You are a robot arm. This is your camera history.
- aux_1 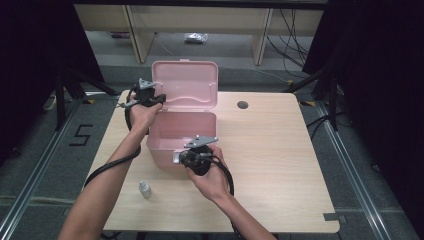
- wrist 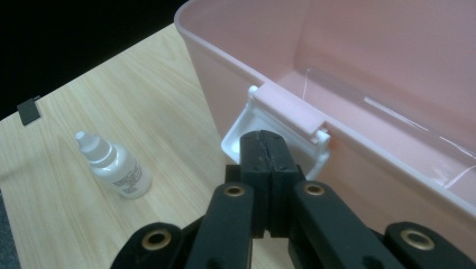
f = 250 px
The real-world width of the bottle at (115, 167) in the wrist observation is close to 2.9 centimetres.
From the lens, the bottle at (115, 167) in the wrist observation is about 19.0 centimetres away.
